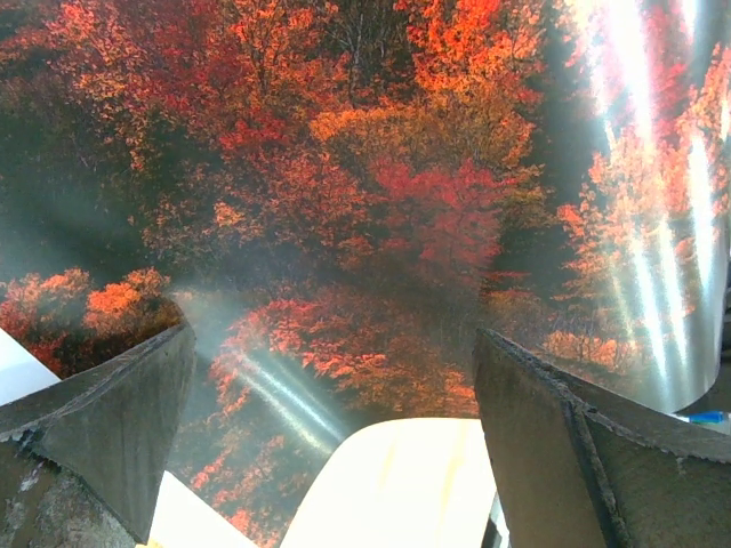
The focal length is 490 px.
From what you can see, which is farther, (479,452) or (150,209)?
(479,452)

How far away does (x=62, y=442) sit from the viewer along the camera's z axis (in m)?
0.075

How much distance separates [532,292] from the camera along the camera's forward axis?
0.530ft

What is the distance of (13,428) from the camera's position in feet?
0.225

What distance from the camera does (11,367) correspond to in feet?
0.369

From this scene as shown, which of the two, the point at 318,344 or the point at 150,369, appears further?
the point at 318,344

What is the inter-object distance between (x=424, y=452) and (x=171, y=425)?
0.163 metres

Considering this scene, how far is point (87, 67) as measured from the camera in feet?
0.339

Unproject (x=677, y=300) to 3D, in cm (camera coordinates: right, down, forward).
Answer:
(9.9, 0.9, 16.2)

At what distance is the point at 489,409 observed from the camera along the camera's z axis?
5.29 inches

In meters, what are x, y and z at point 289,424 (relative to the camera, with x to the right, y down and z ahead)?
(-0.029, 0.057, 0.184)

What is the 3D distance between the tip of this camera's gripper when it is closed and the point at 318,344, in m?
0.023

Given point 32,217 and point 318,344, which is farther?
point 318,344

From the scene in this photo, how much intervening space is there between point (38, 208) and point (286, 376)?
9.7 centimetres

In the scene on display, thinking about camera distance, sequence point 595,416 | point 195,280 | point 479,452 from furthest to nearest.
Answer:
point 479,452 > point 195,280 > point 595,416

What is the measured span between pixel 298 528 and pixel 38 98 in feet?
0.574

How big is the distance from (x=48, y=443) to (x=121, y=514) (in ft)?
0.120

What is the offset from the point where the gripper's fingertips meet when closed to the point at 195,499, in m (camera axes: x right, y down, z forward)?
(-0.045, 0.055, 0.009)

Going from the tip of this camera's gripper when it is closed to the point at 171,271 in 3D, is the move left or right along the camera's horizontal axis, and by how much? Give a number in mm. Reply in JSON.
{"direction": "left", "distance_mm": 44}

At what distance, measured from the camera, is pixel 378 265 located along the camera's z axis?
15.7cm

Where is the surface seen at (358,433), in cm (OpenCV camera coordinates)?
(-0.3, 6.9, 21.4)

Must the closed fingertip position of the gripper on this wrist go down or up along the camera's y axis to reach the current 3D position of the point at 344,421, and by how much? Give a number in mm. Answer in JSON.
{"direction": "down", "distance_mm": 41}

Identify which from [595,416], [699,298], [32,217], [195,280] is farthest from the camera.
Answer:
[699,298]

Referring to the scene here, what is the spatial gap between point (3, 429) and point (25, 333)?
0.176 feet

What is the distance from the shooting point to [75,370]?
4.90 inches

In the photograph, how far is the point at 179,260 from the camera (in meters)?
0.136
